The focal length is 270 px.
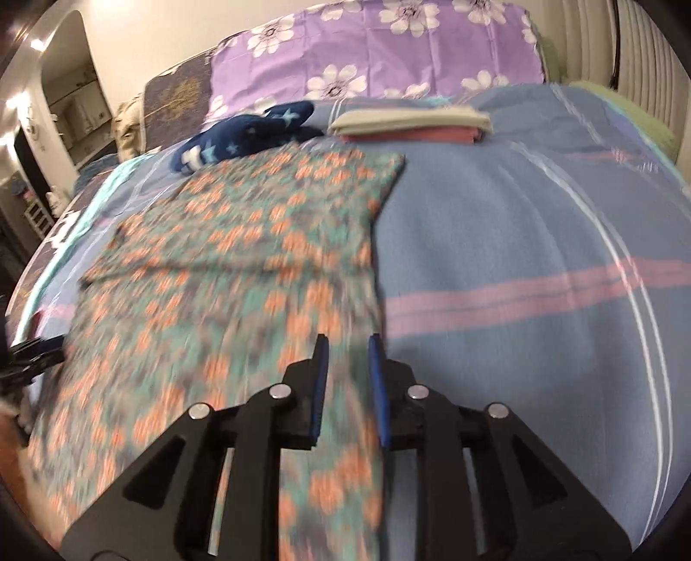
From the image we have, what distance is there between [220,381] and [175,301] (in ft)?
0.312

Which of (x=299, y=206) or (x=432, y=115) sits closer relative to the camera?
(x=299, y=206)

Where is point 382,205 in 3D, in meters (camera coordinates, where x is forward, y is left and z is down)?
(0.212, -0.030, -0.056)

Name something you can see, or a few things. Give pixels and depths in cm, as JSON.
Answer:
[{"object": "blue bed cover", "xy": [540, 259], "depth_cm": 14.2}, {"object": "purple flowered pillow", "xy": [372, 52], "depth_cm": 73.0}]

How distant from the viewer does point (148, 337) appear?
0.537ft

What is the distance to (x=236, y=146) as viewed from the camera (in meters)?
0.386

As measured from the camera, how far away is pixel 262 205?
25.5cm

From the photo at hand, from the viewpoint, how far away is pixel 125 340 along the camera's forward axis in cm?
16.5

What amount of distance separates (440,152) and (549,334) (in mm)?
233

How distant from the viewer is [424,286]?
0.514 ft

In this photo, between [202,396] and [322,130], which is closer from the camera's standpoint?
[202,396]

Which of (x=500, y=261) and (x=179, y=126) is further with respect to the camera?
(x=179, y=126)

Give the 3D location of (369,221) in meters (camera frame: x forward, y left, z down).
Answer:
(0.194, -0.016, -0.039)

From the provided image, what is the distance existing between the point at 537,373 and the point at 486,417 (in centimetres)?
7.3

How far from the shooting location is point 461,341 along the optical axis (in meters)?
0.130

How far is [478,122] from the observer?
0.274 metres

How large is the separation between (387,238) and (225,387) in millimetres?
146

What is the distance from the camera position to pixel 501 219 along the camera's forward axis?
6.78 inches
